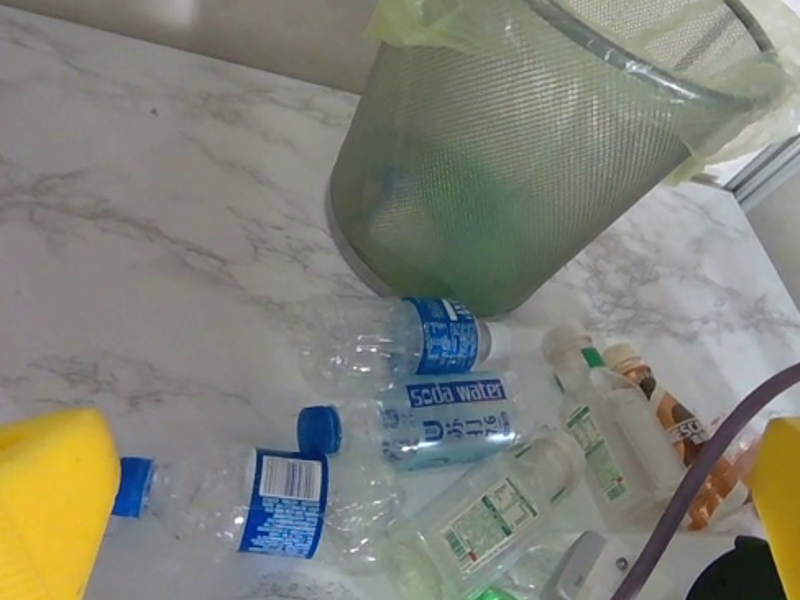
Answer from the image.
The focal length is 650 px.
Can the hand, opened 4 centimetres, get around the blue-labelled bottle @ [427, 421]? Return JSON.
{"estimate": false}
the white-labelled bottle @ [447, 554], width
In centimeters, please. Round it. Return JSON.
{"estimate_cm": 6}
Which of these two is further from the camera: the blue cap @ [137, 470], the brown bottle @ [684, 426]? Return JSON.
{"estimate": "brown bottle"}
